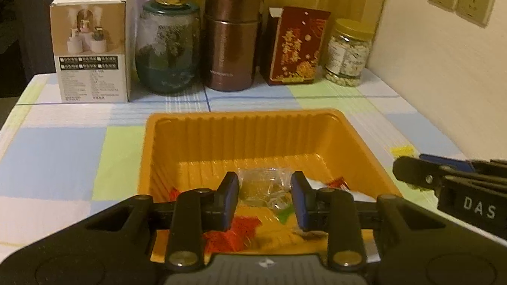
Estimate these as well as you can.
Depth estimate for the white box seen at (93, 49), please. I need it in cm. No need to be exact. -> 38 cm
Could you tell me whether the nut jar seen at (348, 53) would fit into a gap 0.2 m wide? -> yes
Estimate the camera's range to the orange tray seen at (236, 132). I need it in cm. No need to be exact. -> 37 cm
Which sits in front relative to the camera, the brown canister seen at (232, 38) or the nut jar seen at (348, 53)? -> the brown canister
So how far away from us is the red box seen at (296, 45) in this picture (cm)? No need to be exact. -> 55 cm
